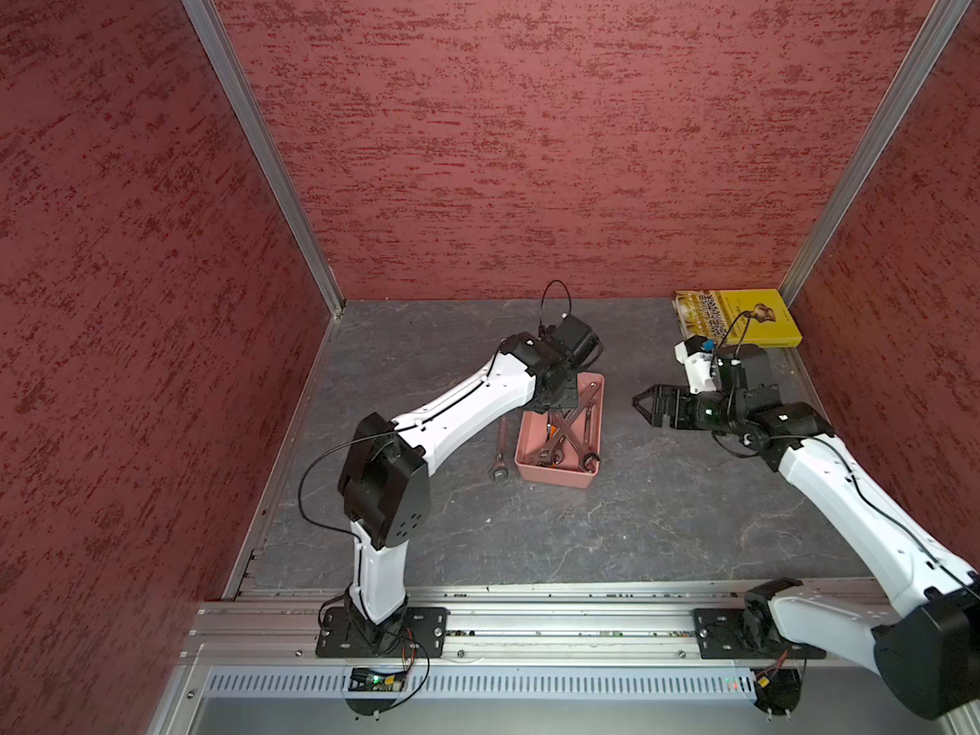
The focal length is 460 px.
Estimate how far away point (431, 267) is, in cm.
118.4
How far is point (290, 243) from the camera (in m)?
1.057
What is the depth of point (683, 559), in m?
0.830
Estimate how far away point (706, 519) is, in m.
0.886
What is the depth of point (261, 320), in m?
0.944
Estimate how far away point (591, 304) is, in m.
1.242
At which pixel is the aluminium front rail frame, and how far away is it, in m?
(505, 637), 0.765 m
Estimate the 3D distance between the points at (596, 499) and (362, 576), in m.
0.462
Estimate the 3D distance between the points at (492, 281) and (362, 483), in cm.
77.9
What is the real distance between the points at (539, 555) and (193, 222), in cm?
80.9
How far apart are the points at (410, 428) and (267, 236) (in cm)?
70.6
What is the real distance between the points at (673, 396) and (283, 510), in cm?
75.2
